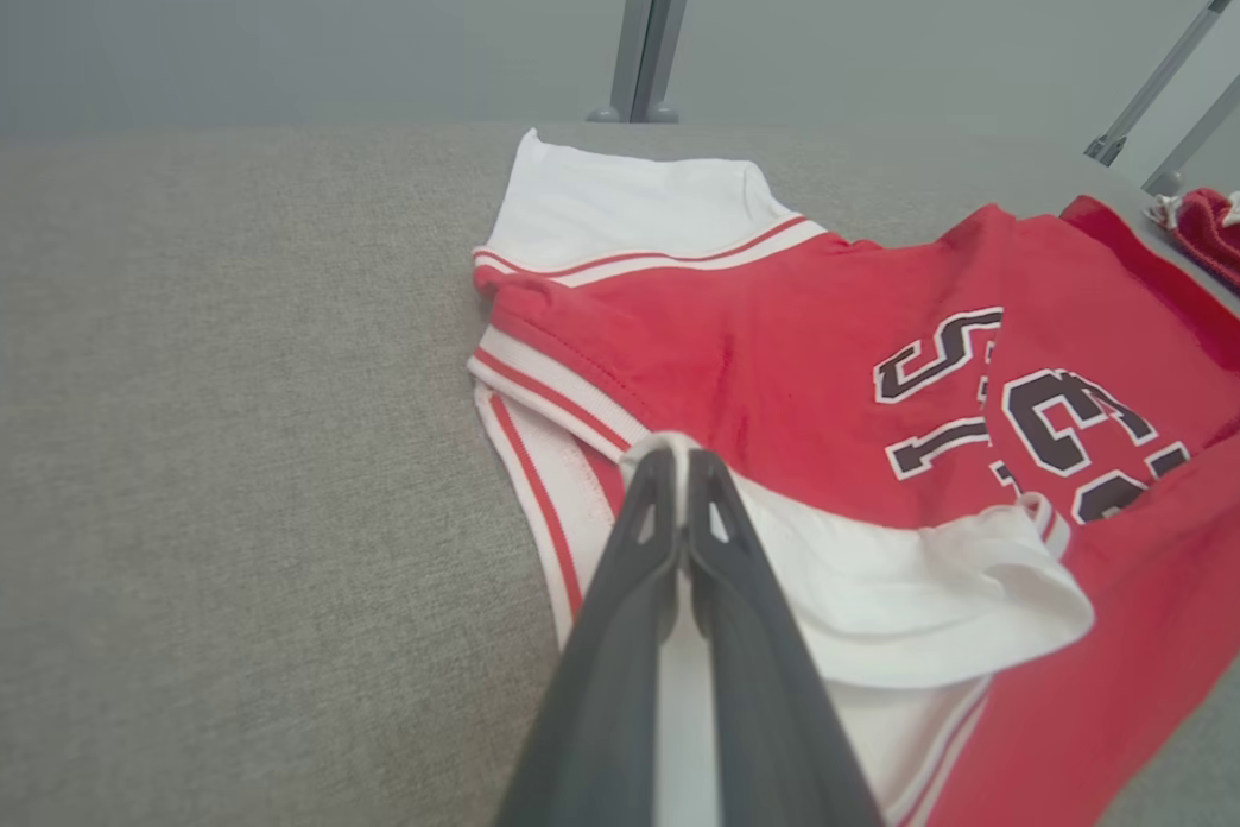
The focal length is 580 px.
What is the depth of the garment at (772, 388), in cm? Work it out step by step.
True size ≈ 29.7 cm
Opposite edges: (493, 233), (1235, 646)
Apparent size = √((1235 - 493)² + (646 - 233)²) = 849 px
Distance from the camera = focal length × true size / apparent size = 580 × 29.7 / 849 = 20.3 cm
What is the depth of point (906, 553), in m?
0.158
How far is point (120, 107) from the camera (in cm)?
39.4
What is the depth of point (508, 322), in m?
0.163
